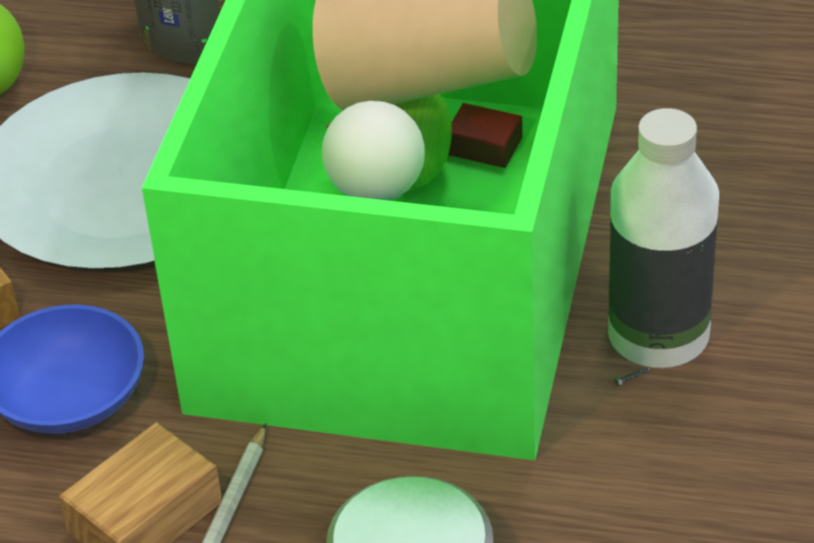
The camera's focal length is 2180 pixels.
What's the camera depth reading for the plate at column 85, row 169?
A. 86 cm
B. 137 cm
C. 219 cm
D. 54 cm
B. 137 cm
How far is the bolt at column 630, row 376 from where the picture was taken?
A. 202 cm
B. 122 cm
B. 122 cm
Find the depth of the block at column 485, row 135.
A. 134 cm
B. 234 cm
A. 134 cm
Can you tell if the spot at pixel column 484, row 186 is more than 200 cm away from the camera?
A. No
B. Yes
A. No
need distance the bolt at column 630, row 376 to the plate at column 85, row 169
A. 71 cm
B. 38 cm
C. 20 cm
B. 38 cm
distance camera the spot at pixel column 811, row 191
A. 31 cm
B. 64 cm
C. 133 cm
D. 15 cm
C. 133 cm
